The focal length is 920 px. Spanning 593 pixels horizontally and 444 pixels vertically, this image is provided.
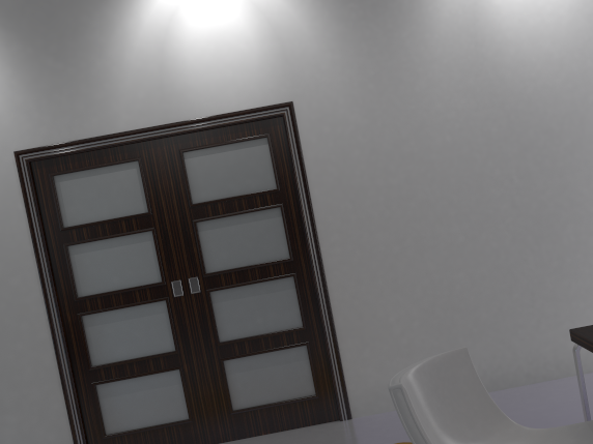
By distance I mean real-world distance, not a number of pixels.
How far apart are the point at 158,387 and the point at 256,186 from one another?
1.43m

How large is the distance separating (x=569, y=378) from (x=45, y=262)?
3409mm

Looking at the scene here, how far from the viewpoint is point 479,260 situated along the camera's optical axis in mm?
5816

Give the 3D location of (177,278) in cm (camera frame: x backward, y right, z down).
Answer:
(-588, -75, 36)

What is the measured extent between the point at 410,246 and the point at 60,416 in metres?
2.46

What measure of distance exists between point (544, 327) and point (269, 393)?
5.99 ft

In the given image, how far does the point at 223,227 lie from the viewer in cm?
588

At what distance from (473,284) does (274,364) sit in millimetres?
1378

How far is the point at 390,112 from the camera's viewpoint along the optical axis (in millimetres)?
5804

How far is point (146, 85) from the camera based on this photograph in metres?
5.83

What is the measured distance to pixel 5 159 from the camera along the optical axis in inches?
231

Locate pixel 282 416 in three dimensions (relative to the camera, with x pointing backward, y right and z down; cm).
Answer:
(-589, -9, 125)

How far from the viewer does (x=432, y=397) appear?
3.16 m

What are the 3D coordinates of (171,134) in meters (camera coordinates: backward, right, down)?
(-5.82, -0.78, -0.55)

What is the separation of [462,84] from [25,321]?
3137 mm

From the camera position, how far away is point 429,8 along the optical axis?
578cm

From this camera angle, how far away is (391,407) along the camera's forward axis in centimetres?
585

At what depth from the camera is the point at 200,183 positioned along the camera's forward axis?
5874 mm
